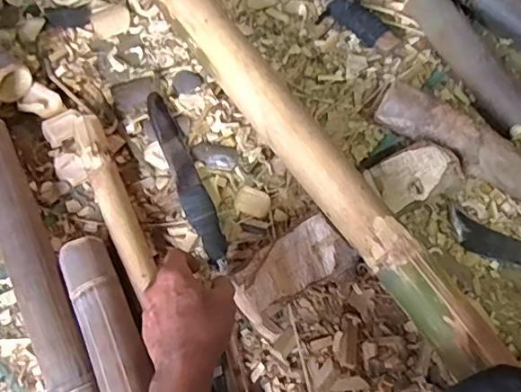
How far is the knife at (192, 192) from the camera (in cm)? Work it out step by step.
Edges: (150, 94), (224, 269)
True size across the view ≈ 24.9 cm
Size in pixels = √((224 - 150)² + (269 - 94)²) = 190 px
Focal length ≈ 520 px
Depth = focal length × true size / size in pixels = 520 × 24.9 / 190 = 68.1 cm
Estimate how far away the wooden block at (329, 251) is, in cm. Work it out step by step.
Edges: (239, 308), (449, 151)
True size across the view ≈ 32.8 cm
Size in pixels = √((449 - 239)² + (308 - 151)²) = 262 px
Depth = focal length × true size / size in pixels = 520 × 32.8 / 262 = 65.1 cm
